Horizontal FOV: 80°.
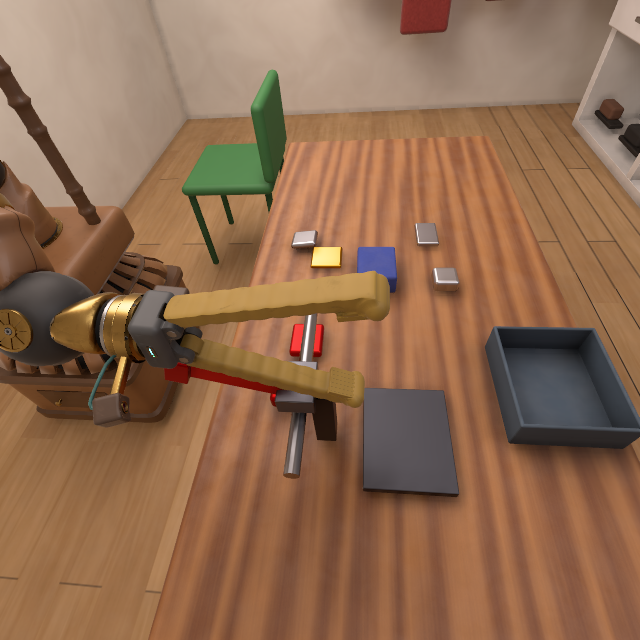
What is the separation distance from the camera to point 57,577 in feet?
3.833

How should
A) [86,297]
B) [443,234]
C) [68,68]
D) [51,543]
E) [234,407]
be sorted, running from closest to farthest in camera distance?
[86,297], [234,407], [443,234], [51,543], [68,68]

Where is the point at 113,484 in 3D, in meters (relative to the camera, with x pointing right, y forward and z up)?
(-0.736, 1.342, -0.586)

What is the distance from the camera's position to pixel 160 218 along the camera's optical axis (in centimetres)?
242.1

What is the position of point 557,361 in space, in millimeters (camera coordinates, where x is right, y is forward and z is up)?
(404, 640, -71)

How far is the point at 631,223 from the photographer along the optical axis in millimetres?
2063

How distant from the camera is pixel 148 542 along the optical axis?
1.214 m

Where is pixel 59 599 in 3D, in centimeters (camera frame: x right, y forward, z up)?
(-78.2, 113.1, -83.9)

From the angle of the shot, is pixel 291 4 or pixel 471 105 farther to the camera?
pixel 471 105

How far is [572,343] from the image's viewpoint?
2.106ft

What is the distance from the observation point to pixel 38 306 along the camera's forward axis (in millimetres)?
340

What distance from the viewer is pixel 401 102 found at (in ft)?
10.480

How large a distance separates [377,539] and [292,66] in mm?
3485

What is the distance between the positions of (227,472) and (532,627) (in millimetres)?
421

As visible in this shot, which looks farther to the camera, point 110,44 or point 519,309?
point 110,44

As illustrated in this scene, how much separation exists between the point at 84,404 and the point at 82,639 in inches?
27.47

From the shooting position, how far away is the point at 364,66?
9.893 ft

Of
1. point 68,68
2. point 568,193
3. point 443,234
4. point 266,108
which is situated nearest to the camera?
point 443,234

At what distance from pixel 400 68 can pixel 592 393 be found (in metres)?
3.218

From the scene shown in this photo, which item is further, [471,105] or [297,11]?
[471,105]

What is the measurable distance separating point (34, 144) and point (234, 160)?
3.267ft

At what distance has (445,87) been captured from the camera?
3.083 m

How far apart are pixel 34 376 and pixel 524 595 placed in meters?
1.446
